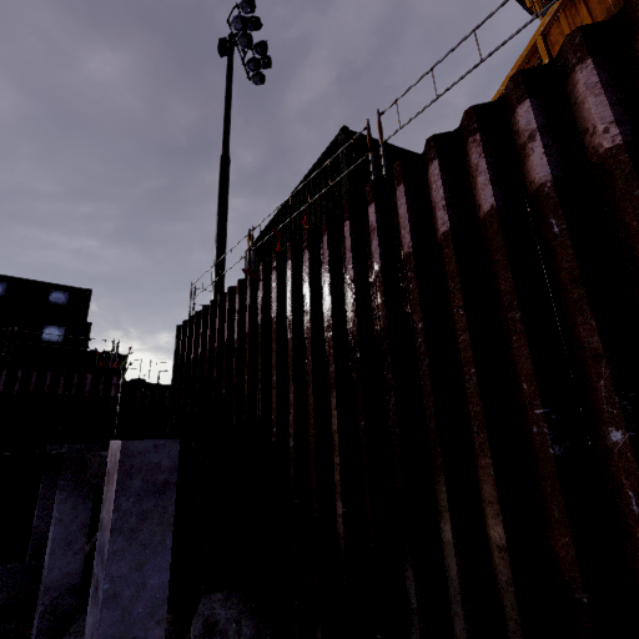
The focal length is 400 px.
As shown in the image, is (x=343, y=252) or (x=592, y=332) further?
(x=343, y=252)

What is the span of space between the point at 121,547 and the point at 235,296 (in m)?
5.42

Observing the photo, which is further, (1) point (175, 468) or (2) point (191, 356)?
(2) point (191, 356)

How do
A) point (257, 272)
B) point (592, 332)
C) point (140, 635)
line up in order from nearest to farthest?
1. point (592, 332)
2. point (140, 635)
3. point (257, 272)

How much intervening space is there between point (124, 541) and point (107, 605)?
19.9 inches

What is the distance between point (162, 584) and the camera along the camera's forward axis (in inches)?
158

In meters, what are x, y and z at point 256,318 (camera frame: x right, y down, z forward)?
(-1.22, -0.05, 7.60)

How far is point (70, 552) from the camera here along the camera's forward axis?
297 inches

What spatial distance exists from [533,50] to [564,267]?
3901 millimetres

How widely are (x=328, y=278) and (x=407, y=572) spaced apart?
3490 mm

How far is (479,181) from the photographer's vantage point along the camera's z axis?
3.94 m

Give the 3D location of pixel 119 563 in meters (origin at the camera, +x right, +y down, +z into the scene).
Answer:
(-1.90, 2.28, 3.84)

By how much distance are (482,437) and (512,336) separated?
91cm

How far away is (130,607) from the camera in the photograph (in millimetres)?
3819

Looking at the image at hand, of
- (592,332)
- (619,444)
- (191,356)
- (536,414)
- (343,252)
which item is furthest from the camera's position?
(191,356)

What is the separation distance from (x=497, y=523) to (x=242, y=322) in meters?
5.68

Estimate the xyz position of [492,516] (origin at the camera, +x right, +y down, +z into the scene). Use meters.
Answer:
(1.39, 1.58, 3.48)

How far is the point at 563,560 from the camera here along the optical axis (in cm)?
305

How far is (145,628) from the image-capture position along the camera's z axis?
3.86 meters

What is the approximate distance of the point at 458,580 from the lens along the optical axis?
365 cm

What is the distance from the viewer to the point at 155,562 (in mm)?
4024

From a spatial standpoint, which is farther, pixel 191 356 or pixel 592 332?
pixel 191 356

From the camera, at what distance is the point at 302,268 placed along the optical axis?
6584 mm
